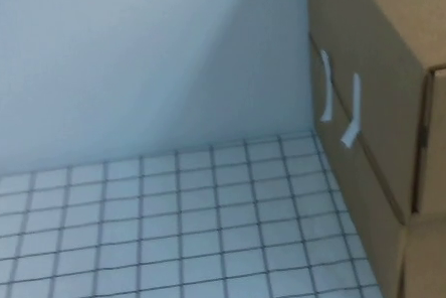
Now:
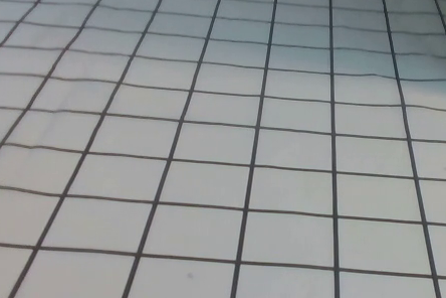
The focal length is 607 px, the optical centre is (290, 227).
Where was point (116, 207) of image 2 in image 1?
out of view
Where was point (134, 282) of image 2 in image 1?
out of view
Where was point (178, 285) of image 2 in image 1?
out of view
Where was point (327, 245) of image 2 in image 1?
out of view
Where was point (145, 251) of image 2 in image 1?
out of view
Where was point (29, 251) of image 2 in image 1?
out of view
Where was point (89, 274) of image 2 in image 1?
out of view
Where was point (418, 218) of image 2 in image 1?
out of view
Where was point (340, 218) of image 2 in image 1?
out of view
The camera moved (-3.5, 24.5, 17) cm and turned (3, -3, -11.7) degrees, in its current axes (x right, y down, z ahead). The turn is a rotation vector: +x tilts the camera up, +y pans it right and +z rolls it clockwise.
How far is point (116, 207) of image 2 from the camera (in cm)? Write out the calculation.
In image 1: out of view, so can't triangulate
Depth ≈ 31.7 cm
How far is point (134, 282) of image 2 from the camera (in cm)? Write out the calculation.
In image 1: out of view, so can't triangulate
Depth ≈ 28.0 cm
